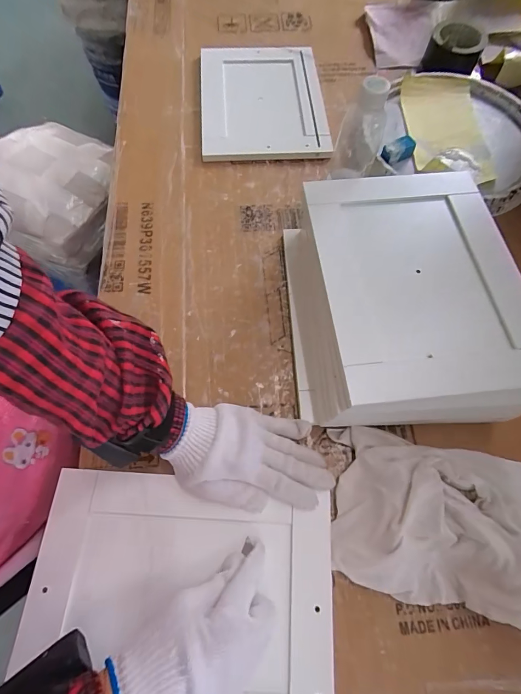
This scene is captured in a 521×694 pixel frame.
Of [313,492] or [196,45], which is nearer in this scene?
[313,492]

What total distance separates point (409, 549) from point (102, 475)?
0.322 metres

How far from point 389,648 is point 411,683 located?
1.15 inches

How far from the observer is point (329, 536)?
0.363m

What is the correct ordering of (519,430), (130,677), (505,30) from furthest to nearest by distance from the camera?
(505,30), (519,430), (130,677)

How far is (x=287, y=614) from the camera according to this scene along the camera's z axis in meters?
0.341

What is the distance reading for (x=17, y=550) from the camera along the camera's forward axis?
0.392 meters

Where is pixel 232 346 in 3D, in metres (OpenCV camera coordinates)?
(-0.036, -0.001, 0.465)

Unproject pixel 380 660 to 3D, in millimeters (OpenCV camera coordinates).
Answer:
(112, 292, 333)

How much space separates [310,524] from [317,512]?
0.046 feet

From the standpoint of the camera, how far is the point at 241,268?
1.663ft

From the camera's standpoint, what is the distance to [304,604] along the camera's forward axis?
34.3cm

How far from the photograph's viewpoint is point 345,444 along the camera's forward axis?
0.407m

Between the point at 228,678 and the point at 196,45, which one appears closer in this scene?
the point at 228,678

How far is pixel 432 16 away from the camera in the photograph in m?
0.665

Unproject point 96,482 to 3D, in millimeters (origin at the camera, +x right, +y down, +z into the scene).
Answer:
(-176, 145, 382)

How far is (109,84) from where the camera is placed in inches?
51.88

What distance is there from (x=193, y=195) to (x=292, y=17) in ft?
1.416

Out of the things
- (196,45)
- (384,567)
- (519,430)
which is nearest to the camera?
(384,567)

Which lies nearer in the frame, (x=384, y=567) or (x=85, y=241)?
(x=384, y=567)

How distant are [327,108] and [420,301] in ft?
1.287

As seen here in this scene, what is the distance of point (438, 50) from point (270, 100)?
0.297 metres

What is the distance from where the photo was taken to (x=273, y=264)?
20.14 inches
